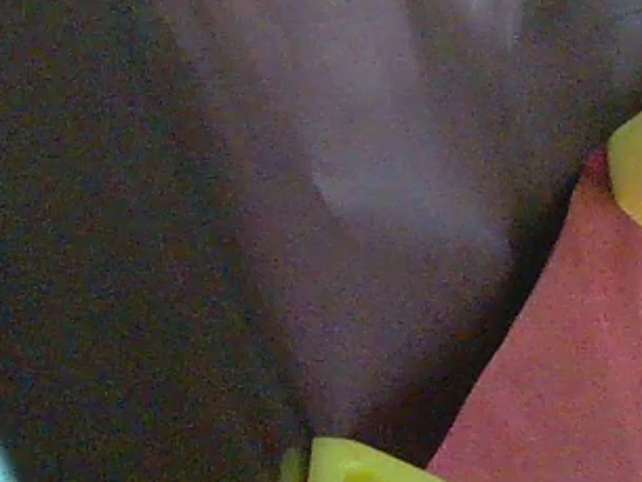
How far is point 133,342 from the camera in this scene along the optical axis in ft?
0.51

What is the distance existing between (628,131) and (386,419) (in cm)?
7.5

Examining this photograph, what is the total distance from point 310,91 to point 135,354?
6.2 cm

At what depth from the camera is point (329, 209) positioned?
0.537 ft

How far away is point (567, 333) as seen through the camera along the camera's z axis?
0.528ft

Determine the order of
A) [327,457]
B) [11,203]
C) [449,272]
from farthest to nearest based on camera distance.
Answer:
[449,272] → [11,203] → [327,457]

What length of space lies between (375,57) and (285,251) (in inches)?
1.73

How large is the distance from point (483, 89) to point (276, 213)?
2.03 inches

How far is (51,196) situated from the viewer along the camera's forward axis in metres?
0.15

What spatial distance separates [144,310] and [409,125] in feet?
0.21

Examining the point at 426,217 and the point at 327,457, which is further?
the point at 426,217

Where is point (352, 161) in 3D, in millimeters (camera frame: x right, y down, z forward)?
(6, -16, 166)

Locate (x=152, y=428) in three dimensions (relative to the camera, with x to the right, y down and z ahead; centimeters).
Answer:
(-3.2, 3.5, 15.5)

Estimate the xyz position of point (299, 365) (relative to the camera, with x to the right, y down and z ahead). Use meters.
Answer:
(-0.004, 0.024, 0.162)

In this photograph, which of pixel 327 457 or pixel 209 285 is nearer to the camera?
pixel 327 457

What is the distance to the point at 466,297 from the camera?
0.561 ft

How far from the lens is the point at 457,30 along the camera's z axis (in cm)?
17.1

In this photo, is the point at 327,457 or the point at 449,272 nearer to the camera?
the point at 327,457

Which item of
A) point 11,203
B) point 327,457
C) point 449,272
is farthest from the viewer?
point 449,272

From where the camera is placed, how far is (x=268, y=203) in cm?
16.0

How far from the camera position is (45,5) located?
0.15 m

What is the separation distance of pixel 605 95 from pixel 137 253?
4.13 inches

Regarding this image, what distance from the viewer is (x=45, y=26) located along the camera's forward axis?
5.93 inches
